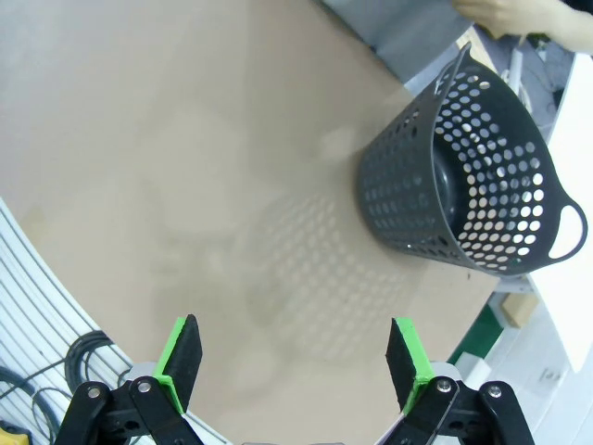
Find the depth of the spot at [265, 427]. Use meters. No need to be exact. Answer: Around 0.43 m.
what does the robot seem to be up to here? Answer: it looks like the open gripper is hovering over a tan surface near a laundry-style basket, maybe about to pick something up or put something in it.
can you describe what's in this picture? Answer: a gripper with two black and green fingers is held open over a plain tan surface, with a dark basket full of round holes tipped toward the camera on the right. there are black cables over a ribbed white surface at the lower left, and part of someone's hand or arm shows at the top right. light coming through the basket makes a dotted pattern on the surface.
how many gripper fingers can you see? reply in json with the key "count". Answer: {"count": 2}
